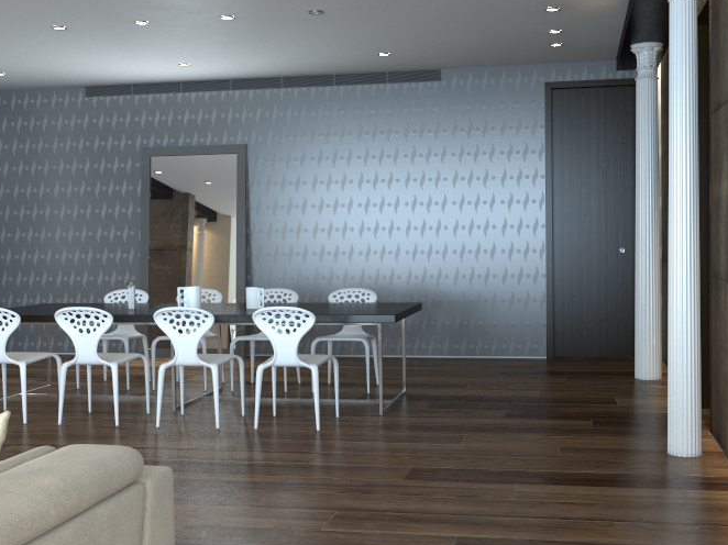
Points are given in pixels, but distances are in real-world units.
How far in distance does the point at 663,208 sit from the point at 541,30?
2.33 meters

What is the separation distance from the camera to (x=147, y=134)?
1078 centimetres

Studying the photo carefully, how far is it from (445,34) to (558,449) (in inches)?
159

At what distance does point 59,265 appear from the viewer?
1107 centimetres

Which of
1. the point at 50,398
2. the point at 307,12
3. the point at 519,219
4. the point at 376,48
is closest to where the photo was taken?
the point at 307,12

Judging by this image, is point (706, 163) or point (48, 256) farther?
point (48, 256)

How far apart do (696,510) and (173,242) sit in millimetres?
7311

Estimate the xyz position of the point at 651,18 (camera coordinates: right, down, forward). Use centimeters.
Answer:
(217, -192, 731)

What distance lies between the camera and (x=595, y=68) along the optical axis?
9.72 m

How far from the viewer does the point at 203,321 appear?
23.4 ft

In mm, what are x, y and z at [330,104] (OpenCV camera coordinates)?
(-353, -1773, 10327)

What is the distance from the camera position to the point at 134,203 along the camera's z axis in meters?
10.8

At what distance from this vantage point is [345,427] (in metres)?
6.55

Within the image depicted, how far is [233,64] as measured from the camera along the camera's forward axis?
9654mm

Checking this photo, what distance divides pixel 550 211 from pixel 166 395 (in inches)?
168

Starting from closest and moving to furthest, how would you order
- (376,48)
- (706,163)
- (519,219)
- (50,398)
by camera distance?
1. (706,163)
2. (50,398)
3. (376,48)
4. (519,219)

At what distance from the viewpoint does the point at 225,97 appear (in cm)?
1057

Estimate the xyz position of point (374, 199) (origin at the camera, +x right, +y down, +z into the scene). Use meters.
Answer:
(0.11, -0.77, 10.27)

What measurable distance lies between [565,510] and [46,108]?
845 centimetres

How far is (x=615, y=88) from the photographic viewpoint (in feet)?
32.1

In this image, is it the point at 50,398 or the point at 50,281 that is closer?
the point at 50,398

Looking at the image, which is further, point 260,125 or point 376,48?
point 260,125

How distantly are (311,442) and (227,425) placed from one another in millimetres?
850
